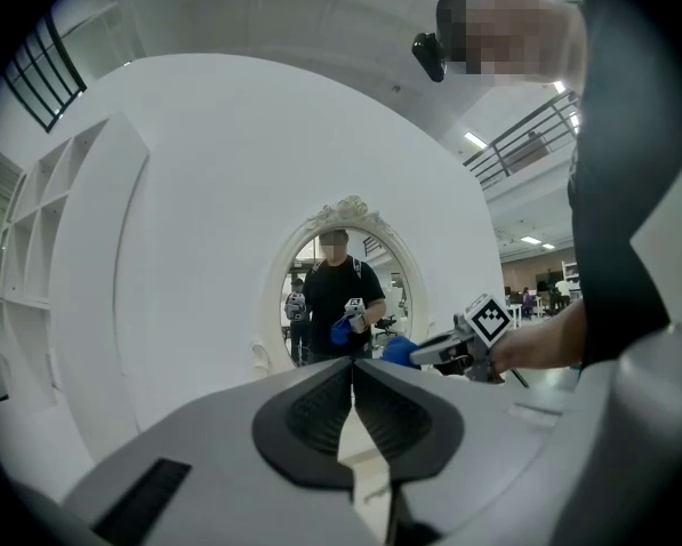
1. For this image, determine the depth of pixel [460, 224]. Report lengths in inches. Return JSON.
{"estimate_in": 29.8}
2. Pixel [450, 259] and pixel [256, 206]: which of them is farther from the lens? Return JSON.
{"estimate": "pixel [450, 259]"}
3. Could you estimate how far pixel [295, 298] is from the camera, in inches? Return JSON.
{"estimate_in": 20.0}
